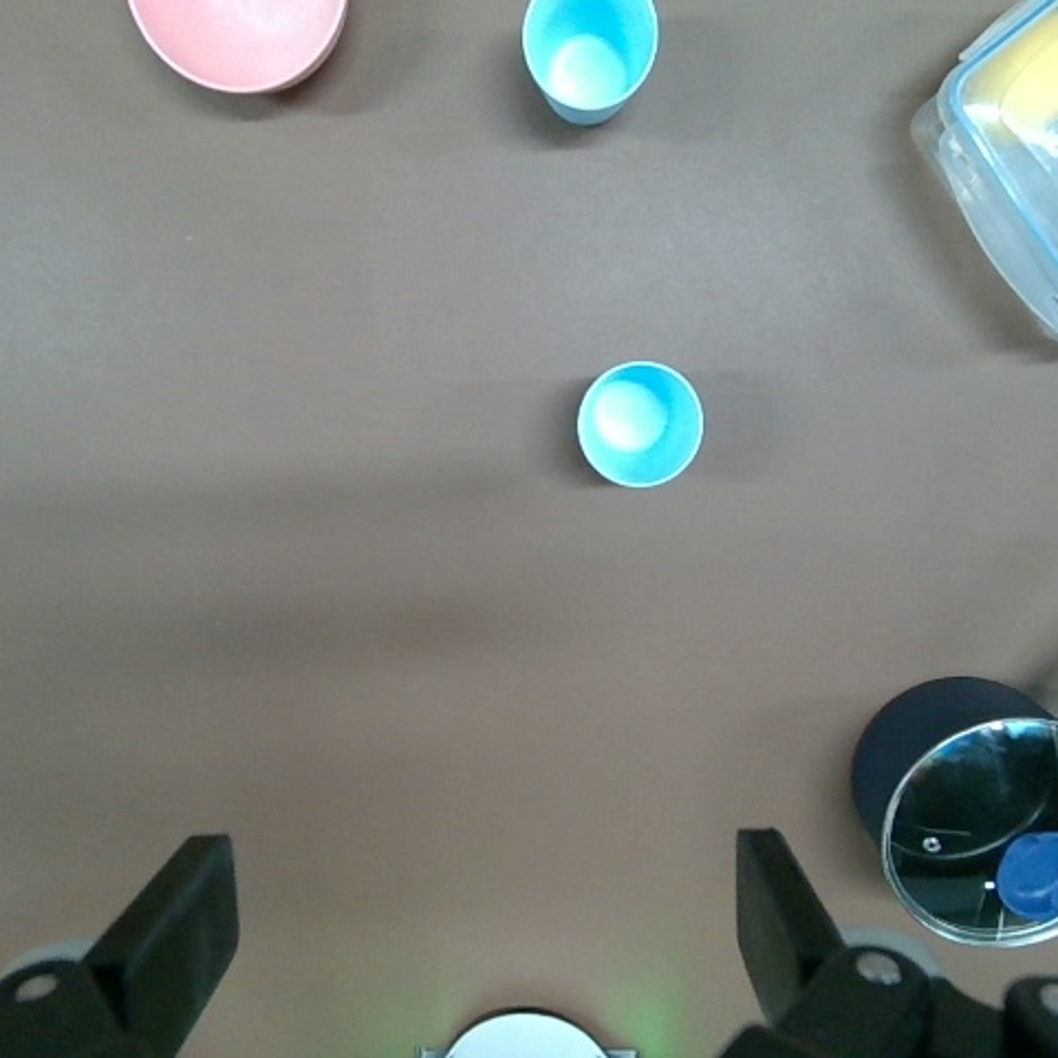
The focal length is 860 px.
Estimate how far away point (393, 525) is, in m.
0.625
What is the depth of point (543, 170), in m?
0.570
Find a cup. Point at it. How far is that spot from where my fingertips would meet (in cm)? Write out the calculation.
Where the fingertips would meet: pixel (489, 843), depth ≈ 16.4 cm
Cup: pixel (591, 49), depth ≈ 54.6 cm
Forward = object depth − fingertip depth = 54.6 − 16.4 = 38.2 cm
Right of the fingertips ≈ 4.1 cm
Down from the fingertips ≈ -37.1 cm
Total distance = √(forward² + right² + down²) = √(38.2² + 4.1² + (-37.1)²) = 53.4 cm
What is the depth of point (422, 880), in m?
0.687
